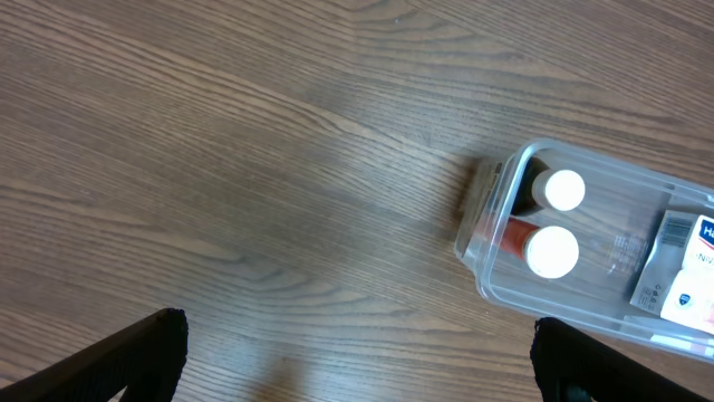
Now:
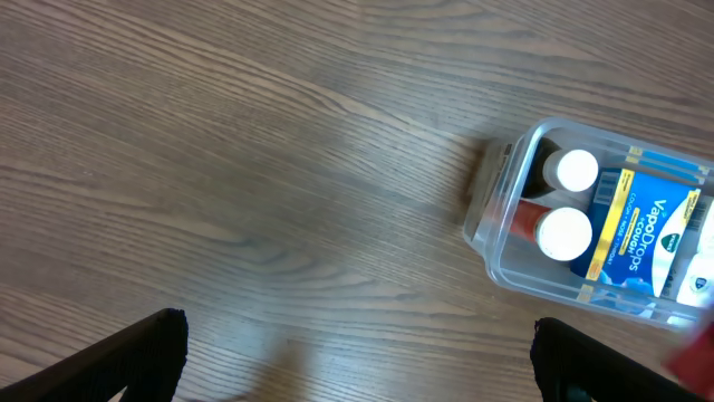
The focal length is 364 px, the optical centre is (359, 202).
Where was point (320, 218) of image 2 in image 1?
[315, 235]
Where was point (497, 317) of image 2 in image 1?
[491, 333]
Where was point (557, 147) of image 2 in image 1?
[545, 167]
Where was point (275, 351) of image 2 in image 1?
[269, 369]
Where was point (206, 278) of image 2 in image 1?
[202, 296]
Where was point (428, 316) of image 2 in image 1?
[423, 332]
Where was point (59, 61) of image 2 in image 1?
[59, 83]
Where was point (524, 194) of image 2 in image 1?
[514, 212]
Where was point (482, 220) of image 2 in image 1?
[473, 237]
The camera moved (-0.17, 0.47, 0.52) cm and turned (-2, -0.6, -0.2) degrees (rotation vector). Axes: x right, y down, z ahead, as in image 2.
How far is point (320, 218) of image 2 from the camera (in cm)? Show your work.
In image 1: (315, 235)
Lens distortion: small
Without the rotation = (315, 235) rotated by (2, 0.6, 0.2) degrees = (319, 222)
Parallax in y = 222 - 218 = 4 px, too small to triangulate
Estimated depth ~ 35.9 cm
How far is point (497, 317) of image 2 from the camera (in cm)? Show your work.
In image 1: (491, 333)
Lens distortion: small
Without the rotation = (491, 333) rotated by (2, 0.6, 0.2) degrees = (493, 320)
Parallax in x = 493 - 497 = -4 px, too small to triangulate
Estimated depth ~ 38.6 cm
